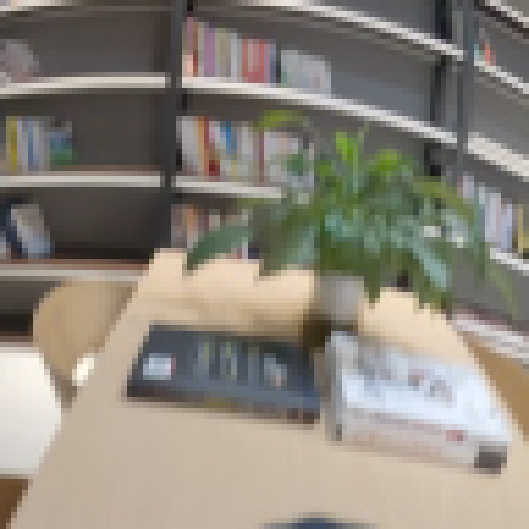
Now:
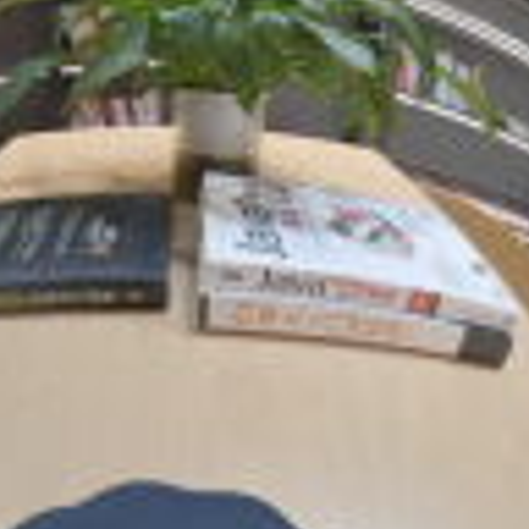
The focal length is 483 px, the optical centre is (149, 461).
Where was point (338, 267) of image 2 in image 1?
[412, 411]
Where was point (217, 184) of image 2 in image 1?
[341, 344]
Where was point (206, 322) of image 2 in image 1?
[340, 437]
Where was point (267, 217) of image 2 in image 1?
[372, 374]
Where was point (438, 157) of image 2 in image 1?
[480, 290]
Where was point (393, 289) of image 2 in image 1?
[440, 427]
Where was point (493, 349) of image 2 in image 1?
[495, 464]
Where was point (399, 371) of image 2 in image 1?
[439, 474]
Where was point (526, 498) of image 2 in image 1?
out of view
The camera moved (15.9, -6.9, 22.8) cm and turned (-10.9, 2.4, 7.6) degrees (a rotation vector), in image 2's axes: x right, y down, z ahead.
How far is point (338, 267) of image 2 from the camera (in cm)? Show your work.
Match in image 1: (412, 411)
Lens distortion: too large to triangulate
Depth by eye ≈ 30.7 cm
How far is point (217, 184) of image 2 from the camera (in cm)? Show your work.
Match in image 1: (341, 344)
Lens distortion: too large to triangulate
Depth by eye ≈ 39.9 cm
